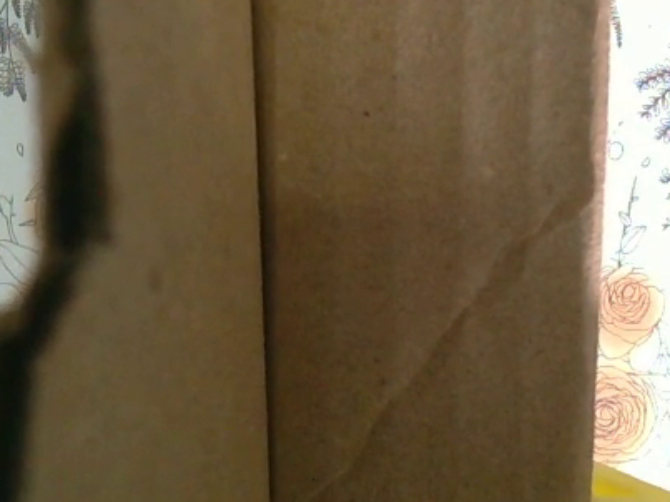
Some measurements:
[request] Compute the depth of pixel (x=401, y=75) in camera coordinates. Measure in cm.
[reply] That's 6.1cm.
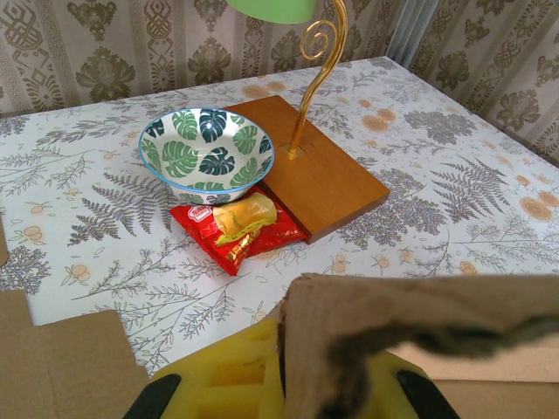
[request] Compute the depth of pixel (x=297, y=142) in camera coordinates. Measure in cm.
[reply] That's 38.3cm.
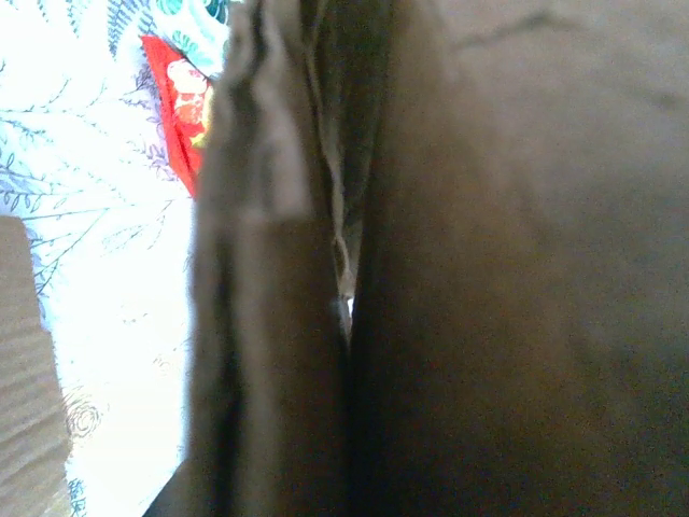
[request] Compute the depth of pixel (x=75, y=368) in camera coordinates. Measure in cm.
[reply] That's 18.7cm.
